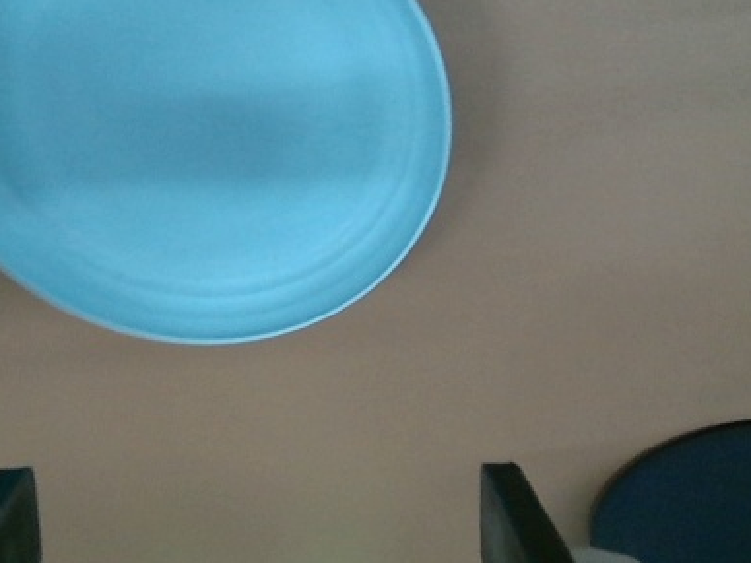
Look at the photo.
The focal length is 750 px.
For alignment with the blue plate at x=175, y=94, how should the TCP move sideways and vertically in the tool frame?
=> Left 4.1 cm / up 8.6 cm
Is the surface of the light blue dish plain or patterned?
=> Plain, with no printed pattern
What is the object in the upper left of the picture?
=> It is a round, light blue dish that looks like a plate.
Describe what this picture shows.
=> A light blue round dish and part of a dark blue rounded object are on a plain beige-brown surface, with dark gripper fingers showing at the bottom edge.
